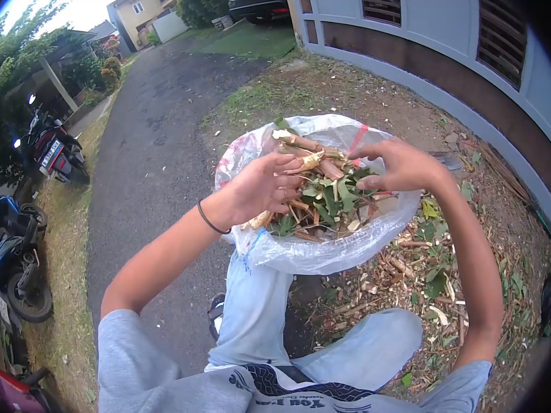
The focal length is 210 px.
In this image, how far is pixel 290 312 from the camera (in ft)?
2.423

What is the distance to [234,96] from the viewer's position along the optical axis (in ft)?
5.182

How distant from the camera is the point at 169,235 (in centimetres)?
26.2

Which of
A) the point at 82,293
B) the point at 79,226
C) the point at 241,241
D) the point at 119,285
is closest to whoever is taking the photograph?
the point at 119,285

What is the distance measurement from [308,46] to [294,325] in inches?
94.20

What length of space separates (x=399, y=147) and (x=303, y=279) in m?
0.656

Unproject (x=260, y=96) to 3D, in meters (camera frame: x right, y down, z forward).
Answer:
(-0.106, -0.861, 1.501)

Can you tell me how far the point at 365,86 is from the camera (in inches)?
53.38

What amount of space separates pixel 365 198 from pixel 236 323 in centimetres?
38.1

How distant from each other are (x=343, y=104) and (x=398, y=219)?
1.278 metres

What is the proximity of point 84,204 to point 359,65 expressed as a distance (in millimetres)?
2817

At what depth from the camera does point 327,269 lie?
0.308 m

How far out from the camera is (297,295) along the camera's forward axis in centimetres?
76.7

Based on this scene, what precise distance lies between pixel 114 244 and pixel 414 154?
56.29 inches

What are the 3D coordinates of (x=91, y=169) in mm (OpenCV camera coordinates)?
(-1967, -407, 1619)

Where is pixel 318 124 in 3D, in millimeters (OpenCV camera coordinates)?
(85, -159, 385)

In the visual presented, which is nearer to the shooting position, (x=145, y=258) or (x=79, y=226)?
(x=145, y=258)

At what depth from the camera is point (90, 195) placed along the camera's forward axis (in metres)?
1.377

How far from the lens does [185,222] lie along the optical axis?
0.869 feet

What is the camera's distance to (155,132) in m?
1.566

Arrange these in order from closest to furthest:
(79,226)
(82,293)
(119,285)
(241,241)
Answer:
(119,285) → (241,241) → (82,293) → (79,226)

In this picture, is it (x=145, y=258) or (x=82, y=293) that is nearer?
(x=145, y=258)

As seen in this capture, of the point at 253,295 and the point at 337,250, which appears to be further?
the point at 253,295
